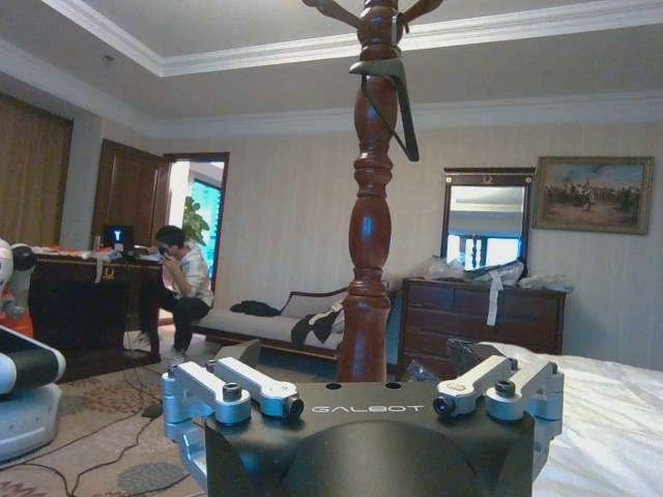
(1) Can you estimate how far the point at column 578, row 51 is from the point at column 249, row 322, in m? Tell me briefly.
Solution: Roughly 3.15 m.
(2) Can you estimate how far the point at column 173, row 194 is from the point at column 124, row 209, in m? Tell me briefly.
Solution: Roughly 0.67 m.
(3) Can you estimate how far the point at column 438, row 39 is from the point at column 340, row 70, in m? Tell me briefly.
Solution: Roughly 0.84 m.
